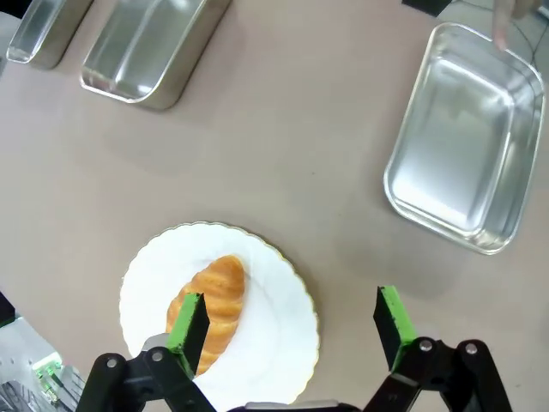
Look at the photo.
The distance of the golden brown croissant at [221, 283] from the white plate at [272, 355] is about 91 millimeters.
